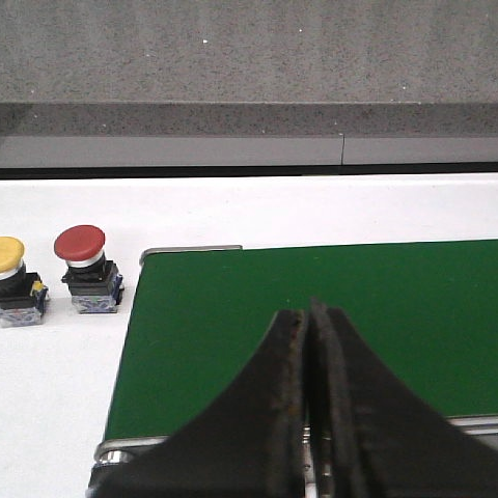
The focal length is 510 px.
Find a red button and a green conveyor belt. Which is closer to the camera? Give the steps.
Red button: pixel (80, 243), depth: about 40.5 cm
Green conveyor belt: pixel (488, 326), depth: about 35.7 cm
Depths: 35.7 < 40.5
Closer to the camera: green conveyor belt
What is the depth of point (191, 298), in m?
0.37
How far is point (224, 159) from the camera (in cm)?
58.5
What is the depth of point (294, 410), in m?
0.07
